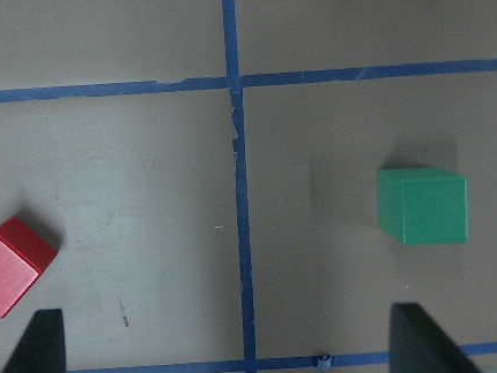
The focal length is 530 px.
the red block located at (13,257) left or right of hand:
left
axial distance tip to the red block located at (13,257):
227 mm
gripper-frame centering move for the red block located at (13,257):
left by 139 mm, down by 66 mm
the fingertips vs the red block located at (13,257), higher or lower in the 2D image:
lower
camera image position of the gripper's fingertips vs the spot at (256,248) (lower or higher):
lower
